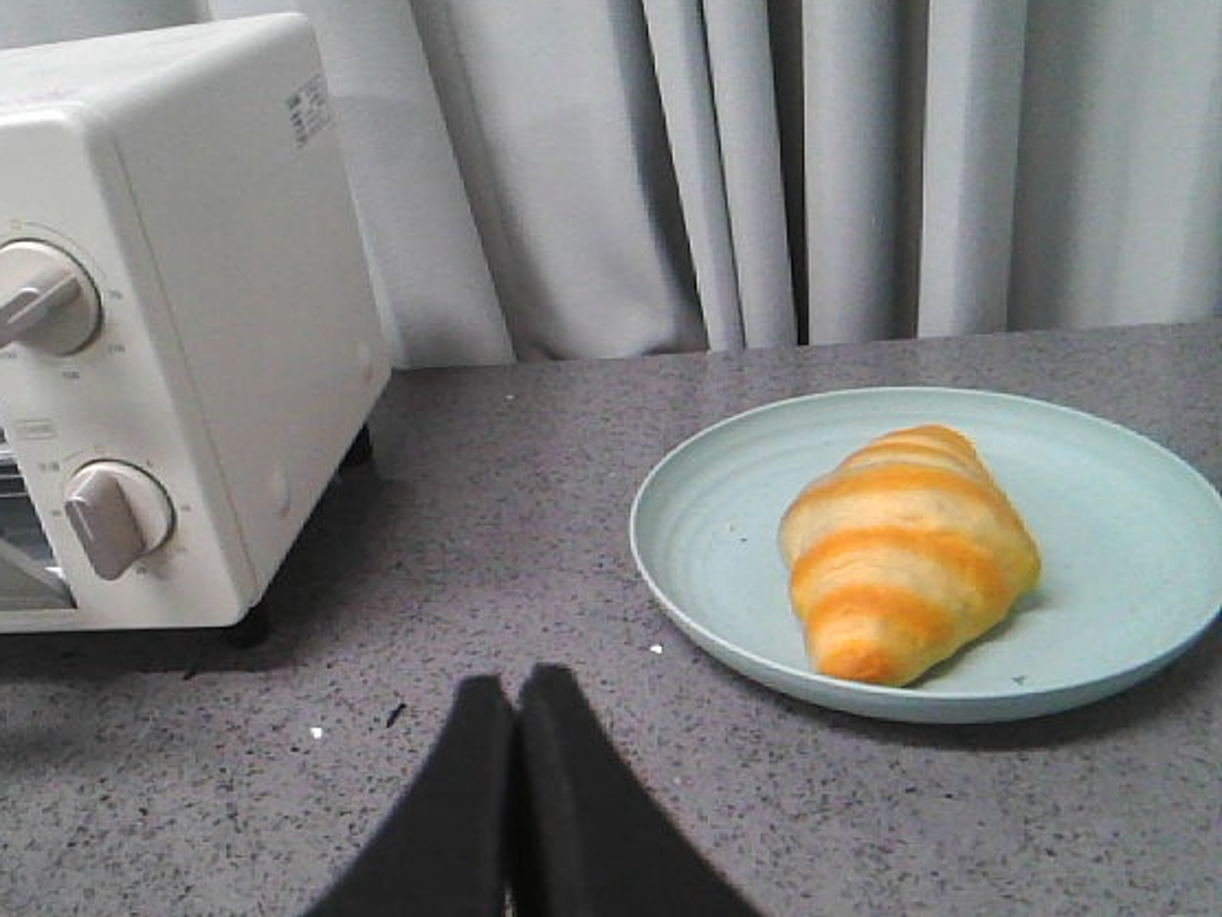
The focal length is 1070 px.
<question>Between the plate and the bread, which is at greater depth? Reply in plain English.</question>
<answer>I'd go with the plate.</answer>
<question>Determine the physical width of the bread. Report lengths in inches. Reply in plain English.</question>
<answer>About 3.1 in across.</answer>
